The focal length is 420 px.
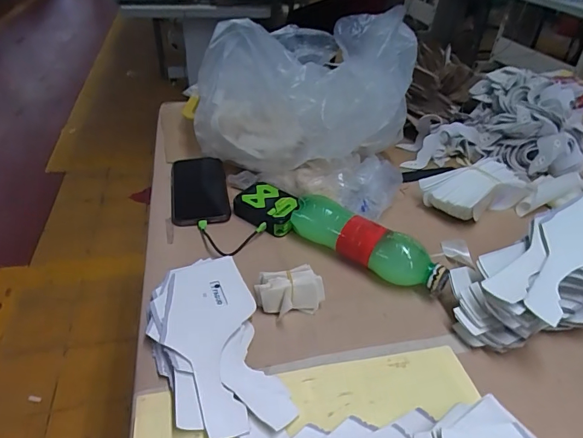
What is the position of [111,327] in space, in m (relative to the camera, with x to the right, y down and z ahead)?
(-0.546, 0.328, 1.280)

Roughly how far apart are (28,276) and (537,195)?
4.877 ft

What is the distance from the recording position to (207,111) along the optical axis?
2.069 feet

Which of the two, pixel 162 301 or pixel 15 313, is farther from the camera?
pixel 15 313

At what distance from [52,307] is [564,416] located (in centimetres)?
139.1

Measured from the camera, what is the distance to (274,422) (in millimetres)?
364

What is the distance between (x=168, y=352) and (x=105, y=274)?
1130 mm

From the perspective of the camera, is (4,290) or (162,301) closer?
(162,301)

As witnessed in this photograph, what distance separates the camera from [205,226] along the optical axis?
57.7 centimetres

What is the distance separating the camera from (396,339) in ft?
1.477

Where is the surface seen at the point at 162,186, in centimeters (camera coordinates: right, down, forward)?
(-19.7, -4.9, 64.2)

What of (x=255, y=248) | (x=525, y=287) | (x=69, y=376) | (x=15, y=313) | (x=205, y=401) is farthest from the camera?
(x=15, y=313)

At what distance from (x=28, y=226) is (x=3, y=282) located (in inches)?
15.48

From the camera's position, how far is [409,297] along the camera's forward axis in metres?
0.494

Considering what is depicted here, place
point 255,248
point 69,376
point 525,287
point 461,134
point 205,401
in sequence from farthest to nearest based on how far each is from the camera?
point 69,376, point 461,134, point 255,248, point 525,287, point 205,401

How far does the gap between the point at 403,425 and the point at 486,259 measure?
7.71 inches

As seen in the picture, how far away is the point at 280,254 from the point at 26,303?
3.829 feet

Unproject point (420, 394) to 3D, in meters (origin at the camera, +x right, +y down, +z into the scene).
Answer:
(0.123, 0.166, 0.400)

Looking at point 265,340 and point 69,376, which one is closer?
point 265,340

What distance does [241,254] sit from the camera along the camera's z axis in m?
0.545

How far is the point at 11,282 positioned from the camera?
4.527 feet

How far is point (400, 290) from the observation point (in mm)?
503

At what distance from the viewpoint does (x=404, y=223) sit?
61.6cm
